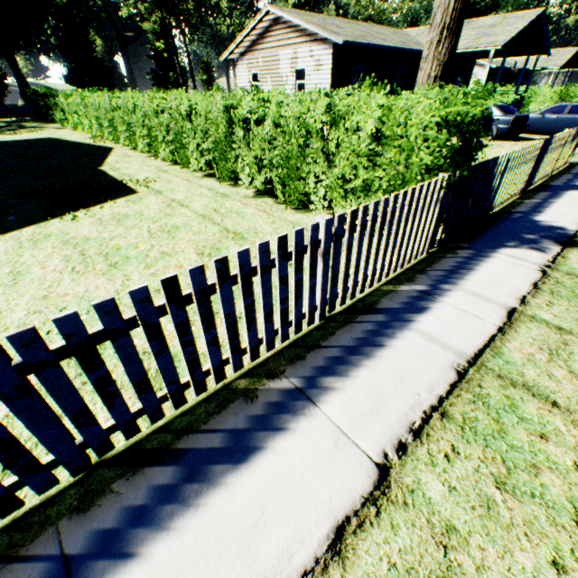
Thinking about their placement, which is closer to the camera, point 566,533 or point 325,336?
point 566,533

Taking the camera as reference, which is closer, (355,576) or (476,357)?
(355,576)

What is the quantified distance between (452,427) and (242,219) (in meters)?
5.29

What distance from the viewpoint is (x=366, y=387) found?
102 inches

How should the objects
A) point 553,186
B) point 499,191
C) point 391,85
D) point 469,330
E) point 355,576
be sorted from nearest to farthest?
1. point 355,576
2. point 469,330
3. point 499,191
4. point 553,186
5. point 391,85

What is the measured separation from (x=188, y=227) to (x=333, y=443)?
16.8 feet

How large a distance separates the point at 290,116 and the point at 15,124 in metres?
36.2

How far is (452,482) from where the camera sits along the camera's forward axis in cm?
195

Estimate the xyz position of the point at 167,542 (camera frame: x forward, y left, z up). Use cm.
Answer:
(171, 72, -150)

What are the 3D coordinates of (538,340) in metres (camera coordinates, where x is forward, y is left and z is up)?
(3.03, -2.62, -0.54)

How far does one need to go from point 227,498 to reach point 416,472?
51.1 inches

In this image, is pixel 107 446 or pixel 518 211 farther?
pixel 518 211

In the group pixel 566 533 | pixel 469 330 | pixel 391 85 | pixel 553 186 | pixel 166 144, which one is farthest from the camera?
pixel 391 85

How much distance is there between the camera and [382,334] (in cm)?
314

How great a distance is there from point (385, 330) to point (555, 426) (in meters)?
1.52

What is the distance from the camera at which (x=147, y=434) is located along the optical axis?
2285mm

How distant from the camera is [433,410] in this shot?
2.39 meters

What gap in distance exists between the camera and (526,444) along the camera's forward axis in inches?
84.6

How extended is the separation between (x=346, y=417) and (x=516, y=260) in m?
3.98

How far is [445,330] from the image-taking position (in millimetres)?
3180

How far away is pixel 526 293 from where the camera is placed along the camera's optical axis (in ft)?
12.3

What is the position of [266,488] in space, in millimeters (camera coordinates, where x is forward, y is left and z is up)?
(1941, 149, -1338)

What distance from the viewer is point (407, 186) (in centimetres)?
431
